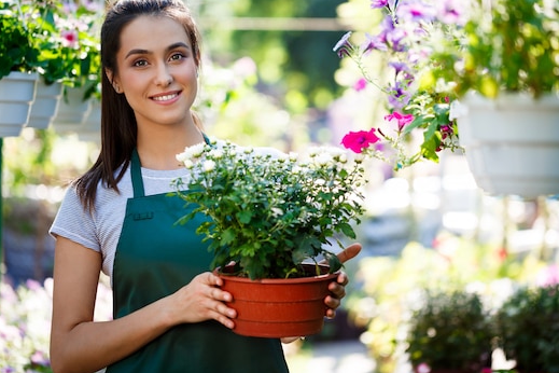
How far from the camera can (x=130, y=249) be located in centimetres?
212

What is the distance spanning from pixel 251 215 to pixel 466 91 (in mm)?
550

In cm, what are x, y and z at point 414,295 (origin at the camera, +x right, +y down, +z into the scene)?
(64, 52, 441)

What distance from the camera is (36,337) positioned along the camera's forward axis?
3679mm

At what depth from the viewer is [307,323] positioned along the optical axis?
5.92ft

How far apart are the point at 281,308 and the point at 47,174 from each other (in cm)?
654

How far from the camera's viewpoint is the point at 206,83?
404 cm

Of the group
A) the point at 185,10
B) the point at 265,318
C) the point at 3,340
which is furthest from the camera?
the point at 3,340

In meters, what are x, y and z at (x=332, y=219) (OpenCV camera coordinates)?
(0.10, 0.06, 1.81)

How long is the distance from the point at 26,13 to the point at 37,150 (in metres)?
5.53

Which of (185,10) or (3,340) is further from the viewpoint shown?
(3,340)

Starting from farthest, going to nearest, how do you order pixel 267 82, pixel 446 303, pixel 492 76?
pixel 267 82 > pixel 446 303 > pixel 492 76

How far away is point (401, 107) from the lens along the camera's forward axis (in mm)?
1848

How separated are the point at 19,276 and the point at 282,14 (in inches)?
361

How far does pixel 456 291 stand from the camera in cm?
421

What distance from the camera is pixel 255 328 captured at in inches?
70.8

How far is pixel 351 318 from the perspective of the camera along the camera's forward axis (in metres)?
7.38

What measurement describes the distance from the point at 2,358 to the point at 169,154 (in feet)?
4.79

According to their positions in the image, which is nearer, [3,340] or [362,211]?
[362,211]

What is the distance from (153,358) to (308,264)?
44 cm

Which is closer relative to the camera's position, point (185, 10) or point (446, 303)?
point (185, 10)

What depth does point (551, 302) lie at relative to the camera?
3.95 m

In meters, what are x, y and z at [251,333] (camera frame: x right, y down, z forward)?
(-0.05, 0.28, 1.81)
